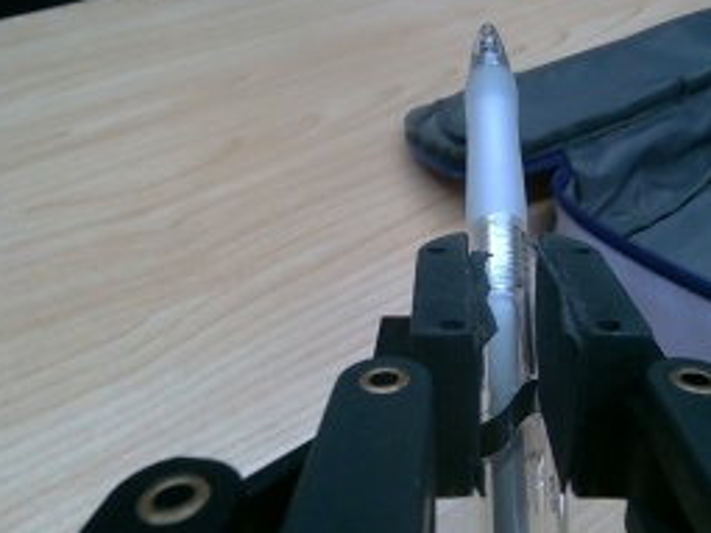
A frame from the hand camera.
What depth does the camera see point [361, 531] at? A rough figure will do. Answer in a sentence. The camera is separated from point [361, 531] by 5 cm.
How far is the tabletop at pixel [132, 168] from me, looking through this camera? A rough figure will do. Answer in a sentence. The tabletop at pixel [132, 168] sits 31 cm from the camera.
I want the one farther from the camera, point [486, 475] or point [335, 291]. Answer in a sentence. Of point [486, 475] and point [335, 291], the one sitting further away is point [335, 291].
Is point [107, 207] more in the foreground than point [227, 456]? No.
Which one is closer up, point [366, 224] or point [567, 6]? Answer in a sentence. Of point [366, 224] and point [567, 6], the lower depth value goes to point [366, 224].
Not the pixel distance, the real one: how far is the tabletop at pixel [132, 168] from point [486, 475]? A rough figure will do. Answer in a sentence. The tabletop at pixel [132, 168] and point [486, 475] sit about 27 cm from each other.
Measure point [361, 531] to point [335, 291], straight line. A rough figure will do. Answer in a sentence. Taking depth into account, point [361, 531] and point [335, 291] are 19 cm apart.
